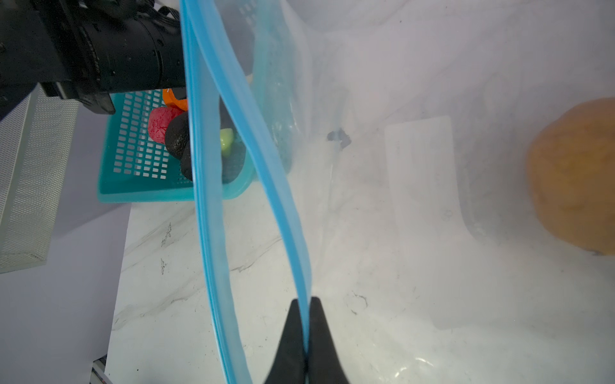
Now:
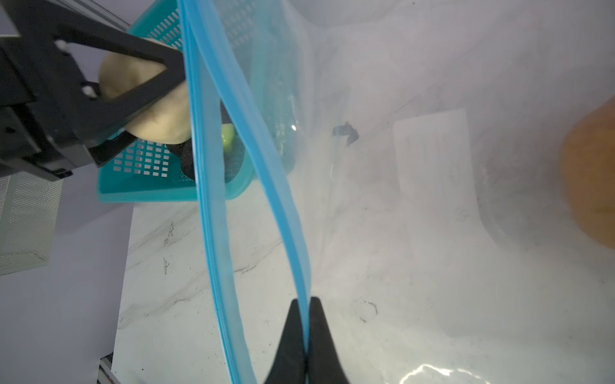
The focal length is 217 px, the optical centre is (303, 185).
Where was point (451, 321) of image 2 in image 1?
[434, 311]
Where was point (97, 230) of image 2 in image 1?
[93, 231]
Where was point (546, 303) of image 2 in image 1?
[517, 292]
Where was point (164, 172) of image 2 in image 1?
[163, 174]
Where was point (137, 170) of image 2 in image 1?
[137, 172]
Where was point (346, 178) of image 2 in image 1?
[339, 180]
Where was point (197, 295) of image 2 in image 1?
[194, 294]
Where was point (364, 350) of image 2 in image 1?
[355, 342]
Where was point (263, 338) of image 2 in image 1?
[259, 333]
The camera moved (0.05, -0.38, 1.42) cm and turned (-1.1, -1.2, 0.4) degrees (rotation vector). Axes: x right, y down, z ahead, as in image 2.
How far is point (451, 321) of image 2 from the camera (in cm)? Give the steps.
In image 1: (434, 311)
Lens distortion: small, but non-square pixels can throw off triangulation
Estimated depth ≈ 17.1 cm
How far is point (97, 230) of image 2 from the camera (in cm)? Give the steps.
In image 1: (93, 231)
Lens distortion: small
Corrected for the turn = (93, 231) rotated by (1.1, 1.2, -0.4) degrees = (103, 227)
Shift in x = 103 - 97 = 6 px, too small to triangulate
Estimated depth ≈ 49.4 cm
